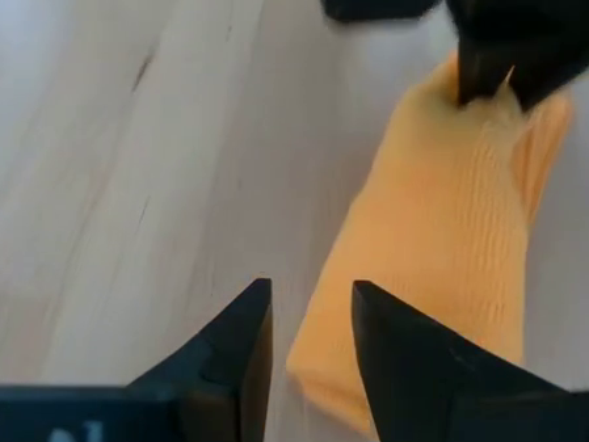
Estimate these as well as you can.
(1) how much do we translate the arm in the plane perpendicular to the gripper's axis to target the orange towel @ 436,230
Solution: 0.056 m right, 0.000 m up
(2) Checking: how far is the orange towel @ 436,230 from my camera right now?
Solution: approximately 0.166 m
